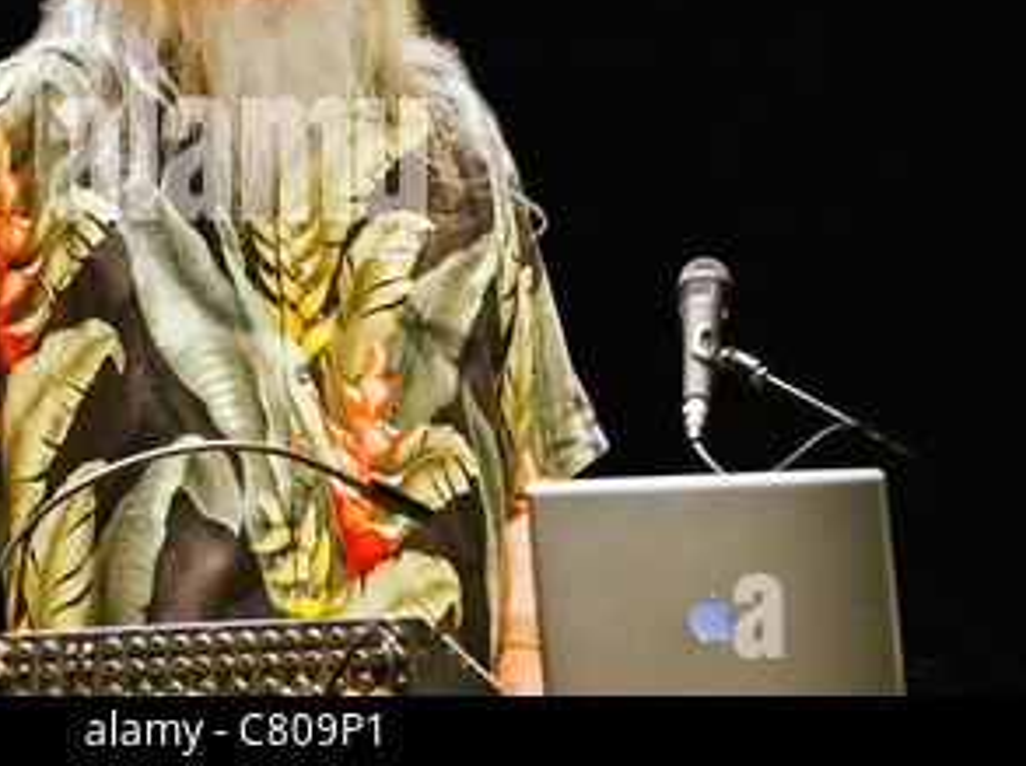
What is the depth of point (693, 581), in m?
5.864
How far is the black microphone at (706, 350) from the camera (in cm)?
628.2
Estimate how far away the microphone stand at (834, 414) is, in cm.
624.4
